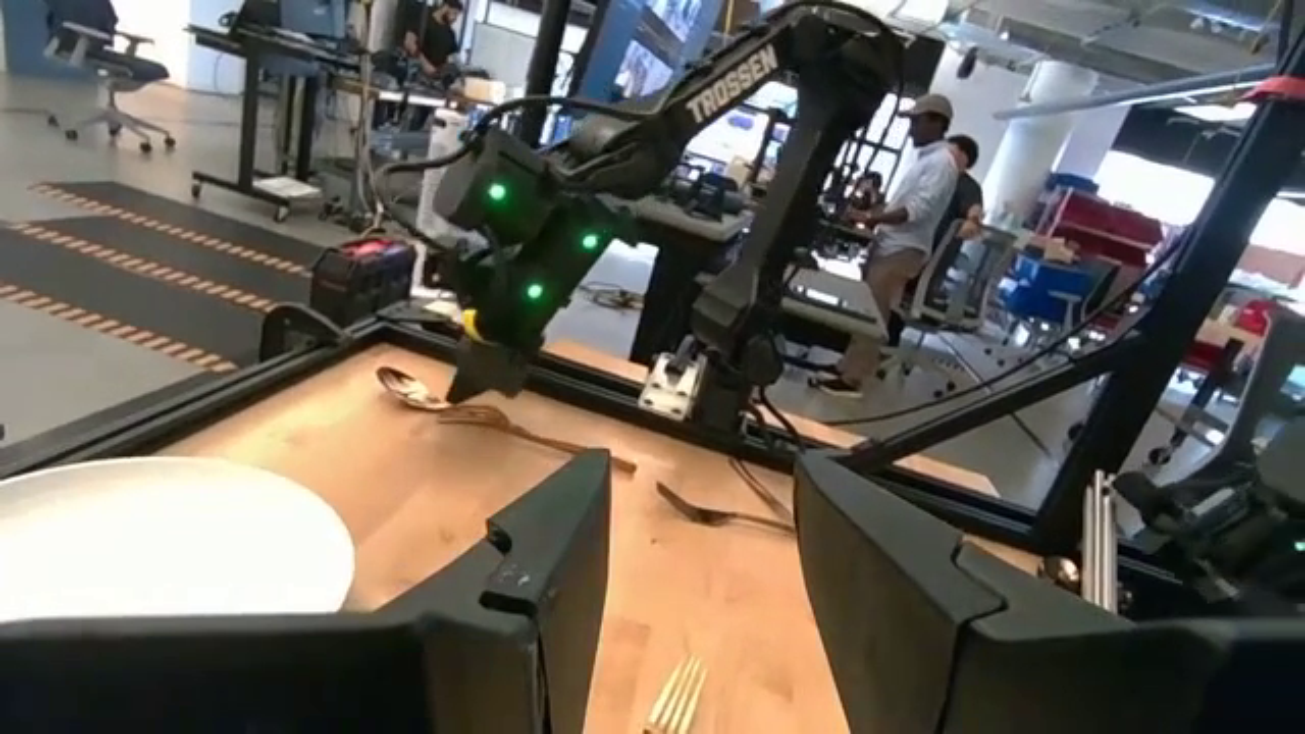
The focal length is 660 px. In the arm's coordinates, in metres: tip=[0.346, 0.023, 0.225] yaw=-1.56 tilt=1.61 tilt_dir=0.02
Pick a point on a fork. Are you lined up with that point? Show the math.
Fork: at (677, 700)
Spot straight below the gripper: below the picture
Error right in the picture ≈ 0.061 m
Error up in the picture ≈ 0.201 m
Picture right, in the arm's axes = (cos(yaw), sin(yaw)) = (cos(-1.56), sin(-1.56)) = (0.011, -1.000)
Picture up, in the arm's axes = (-sin(yaw), cos(yaw)) = (1.000, 0.011)
Move = error right × picture right + error up × picture up = 0.061 × (0.011, -1.000) + 0.201 × (1.000, 0.011) = (0.202, -0.059) m
Goal = tip + move = (0.346, 0.023) + (0.202, -0.059) = (0.548, -0.036) m
Length of the move = √(0.202² + (-0.059)²) = 0.210 m
Lined up (within 0.02 m)? 0.210 ≥ 0.02, so no
